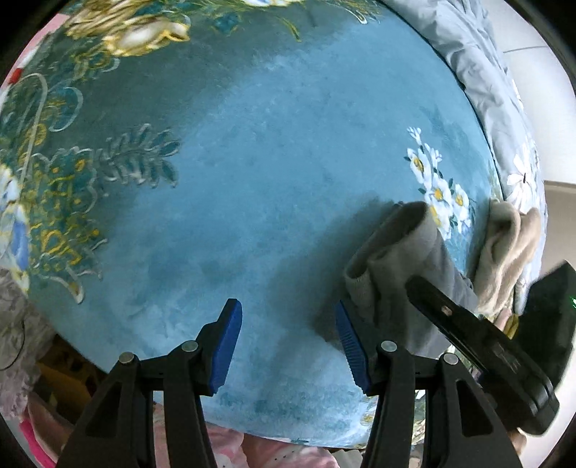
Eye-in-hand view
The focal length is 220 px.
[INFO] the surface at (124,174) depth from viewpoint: 15cm
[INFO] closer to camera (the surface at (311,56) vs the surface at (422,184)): the surface at (311,56)
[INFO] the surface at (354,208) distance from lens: 23cm
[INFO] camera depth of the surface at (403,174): 25cm
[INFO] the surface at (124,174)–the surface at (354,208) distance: 24cm
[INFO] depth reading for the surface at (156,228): 17cm
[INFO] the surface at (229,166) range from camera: 19cm
